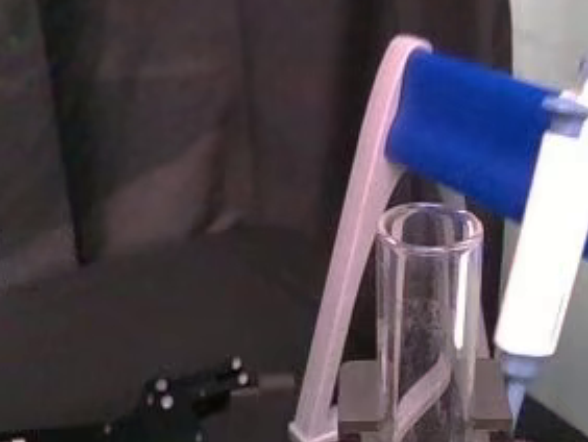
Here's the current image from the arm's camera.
The spot at [509, 163] closer than 23 inches to the lens?
(a) Yes
(b) No
-> a
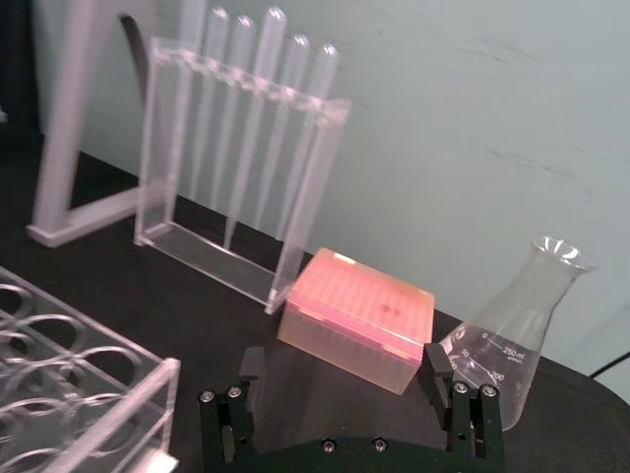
The spot at [287, 99] closer than 5 inches to the lens?
(a) Yes
(b) No
-> b
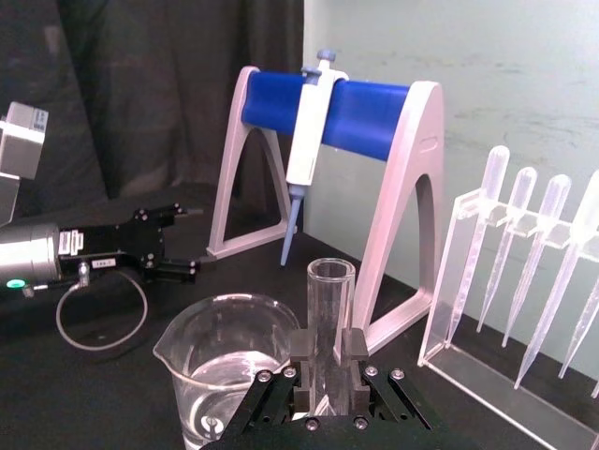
The spot at [15, 245] closer than 20 inches to the lens?
(a) Yes
(b) No
-> a
